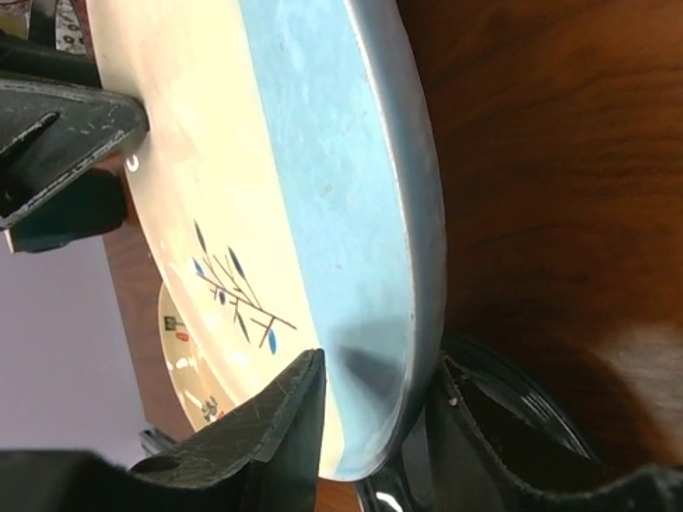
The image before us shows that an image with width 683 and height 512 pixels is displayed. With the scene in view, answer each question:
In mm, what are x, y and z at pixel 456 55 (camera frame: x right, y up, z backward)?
(39, 68, -188)

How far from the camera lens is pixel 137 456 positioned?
2.572 feet

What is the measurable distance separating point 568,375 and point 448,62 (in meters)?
0.113

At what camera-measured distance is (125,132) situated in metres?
0.241

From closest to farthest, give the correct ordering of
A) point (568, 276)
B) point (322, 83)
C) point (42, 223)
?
point (322, 83) < point (568, 276) < point (42, 223)

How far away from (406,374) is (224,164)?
0.113 metres

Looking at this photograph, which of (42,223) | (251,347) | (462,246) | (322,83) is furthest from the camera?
(42,223)

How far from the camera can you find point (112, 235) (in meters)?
0.705

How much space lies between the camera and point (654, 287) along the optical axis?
0.143 m

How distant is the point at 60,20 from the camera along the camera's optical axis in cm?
42.7

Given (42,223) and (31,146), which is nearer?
(31,146)

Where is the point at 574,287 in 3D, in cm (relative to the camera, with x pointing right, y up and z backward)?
(7.1, -1.0, -16.4)

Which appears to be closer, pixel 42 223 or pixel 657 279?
pixel 657 279

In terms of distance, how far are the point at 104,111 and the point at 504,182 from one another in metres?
0.164

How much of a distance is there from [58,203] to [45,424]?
1.103ft

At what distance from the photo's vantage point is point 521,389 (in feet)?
0.567

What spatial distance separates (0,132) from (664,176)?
0.241 m

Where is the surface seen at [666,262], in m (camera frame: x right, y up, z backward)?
(0.086, -0.001, -0.139)

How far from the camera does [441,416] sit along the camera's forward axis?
104mm

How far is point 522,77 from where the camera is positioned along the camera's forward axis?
0.549ft

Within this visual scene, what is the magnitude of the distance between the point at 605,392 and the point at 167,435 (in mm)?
624

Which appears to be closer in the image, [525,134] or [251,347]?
[525,134]

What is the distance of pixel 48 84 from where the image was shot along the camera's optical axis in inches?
8.94
